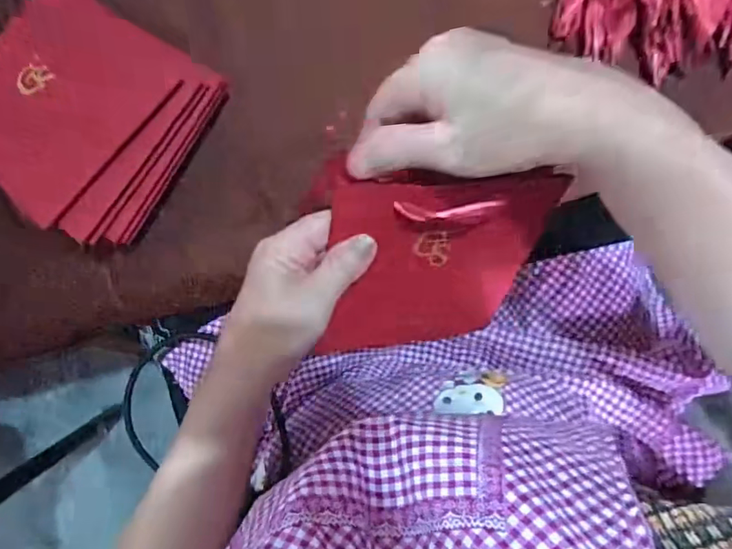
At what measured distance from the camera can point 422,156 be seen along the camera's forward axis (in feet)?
0.894

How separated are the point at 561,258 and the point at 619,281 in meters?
0.046

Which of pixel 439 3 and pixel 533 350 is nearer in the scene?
pixel 533 350

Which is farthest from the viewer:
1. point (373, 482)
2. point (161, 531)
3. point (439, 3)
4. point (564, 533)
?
point (439, 3)

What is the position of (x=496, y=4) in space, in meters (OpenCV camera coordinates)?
(0.095, -0.204, 0.447)

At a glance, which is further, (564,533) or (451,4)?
(451,4)

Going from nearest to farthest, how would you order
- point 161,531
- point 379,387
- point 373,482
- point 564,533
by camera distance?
1. point 564,533
2. point 373,482
3. point 161,531
4. point 379,387

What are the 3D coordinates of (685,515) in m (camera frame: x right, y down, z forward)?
(0.117, 0.092, 0.206)

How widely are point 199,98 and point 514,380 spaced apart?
29.6cm

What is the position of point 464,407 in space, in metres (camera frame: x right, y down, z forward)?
(0.063, 0.093, 0.356)

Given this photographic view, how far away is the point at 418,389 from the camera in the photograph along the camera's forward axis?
1.214 ft

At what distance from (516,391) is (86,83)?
1.238ft

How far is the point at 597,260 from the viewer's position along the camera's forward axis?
43.3 centimetres

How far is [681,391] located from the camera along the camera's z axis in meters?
0.408

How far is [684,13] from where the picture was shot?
384 millimetres

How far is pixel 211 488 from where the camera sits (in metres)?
0.287

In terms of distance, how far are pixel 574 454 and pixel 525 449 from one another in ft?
0.074

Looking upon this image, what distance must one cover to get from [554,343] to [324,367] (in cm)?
18.0

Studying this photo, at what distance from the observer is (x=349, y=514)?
21.1 centimetres

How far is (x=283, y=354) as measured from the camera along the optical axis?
294mm

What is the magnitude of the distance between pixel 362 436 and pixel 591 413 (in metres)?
0.199

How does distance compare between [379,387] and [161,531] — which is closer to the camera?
[161,531]

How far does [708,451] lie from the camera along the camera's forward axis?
1.298 feet
